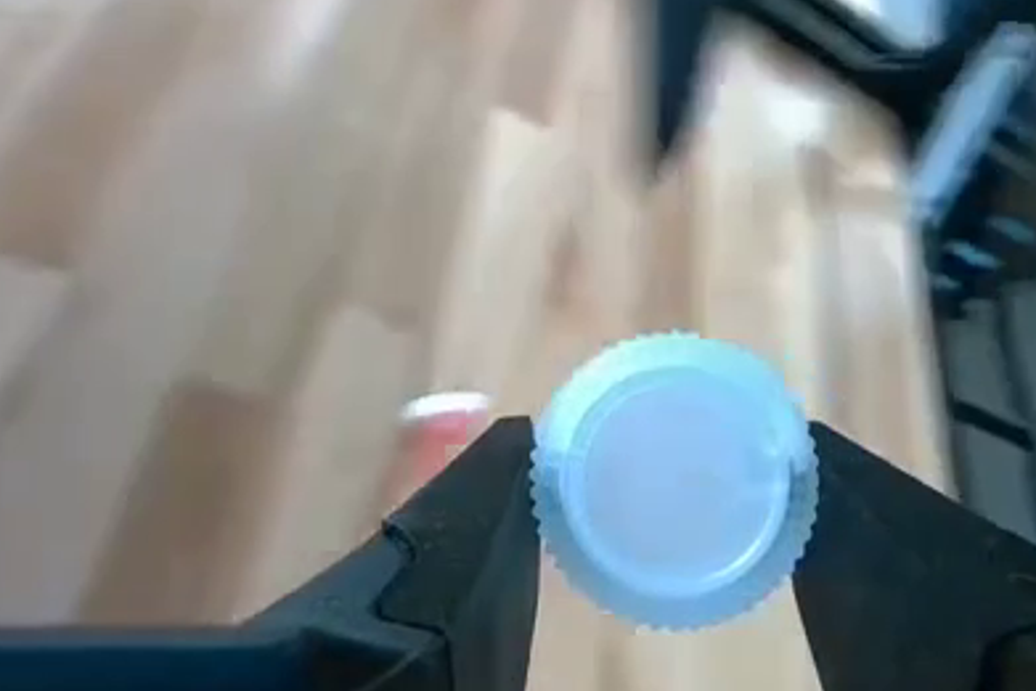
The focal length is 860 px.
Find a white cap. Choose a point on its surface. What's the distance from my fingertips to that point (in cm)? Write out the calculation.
Where the fingertips would meet: pixel (678, 464), depth ≈ 11.0 cm
White cap: pixel (674, 475), depth ≈ 9.4 cm
Forward = object depth - fingertip depth = 9.4 - 11.0 = -1.6 cm
Right of the fingertips ≈ -0.2 cm
Down from the fingertips ≈ -0.1 cm
Straight-line distance = √(forward² + right² + down²) = √((-1.6)² + (-0.2)² + (-0.1)²) = 1.6 cm
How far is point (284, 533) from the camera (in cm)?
28.3
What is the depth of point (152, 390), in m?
0.28
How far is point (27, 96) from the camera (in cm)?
30.0
